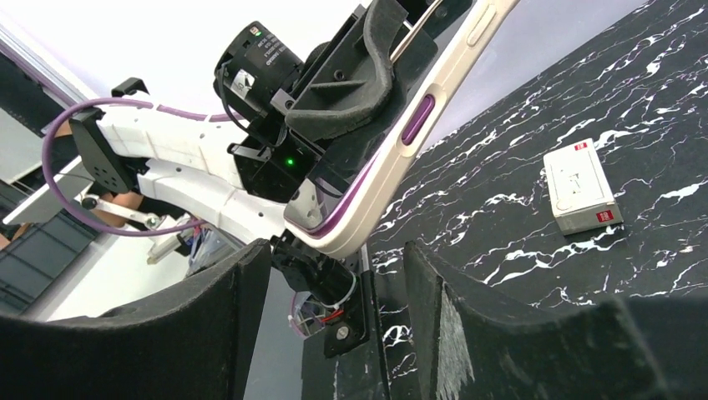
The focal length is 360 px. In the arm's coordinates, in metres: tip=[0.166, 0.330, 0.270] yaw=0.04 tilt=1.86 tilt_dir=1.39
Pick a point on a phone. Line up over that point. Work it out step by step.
Phone: at (335, 208)
Going straight down, the gripper lands at: (335, 246)
Offset right in the image ≈ 0.018 m
Offset up in the image ≈ -0.019 m, ignoring height (the point only appears above the landing spot because of the viewpoint)
Image right, in the arm's axes = (cos(yaw), sin(yaw)) = (cos(0.04), sin(0.04)) = (0.999, 0.040)
Image up, in the arm's axes = (-sin(yaw), cos(yaw)) = (-0.040, 0.999)
Move = offset right × image right + offset up × image up = 0.018 × (0.999, 0.040) + (-0.019) × (-0.040, 0.999) = (0.019, -0.018) m
Goal = tip + move = (0.166, 0.330) + (0.019, -0.018) = (0.185, 0.312) m
Length of the move = √(0.019² + (-0.018)²) = 0.026 m
Lined up already (within 0.02 m)? 0.026 ≥ 0.02, so no
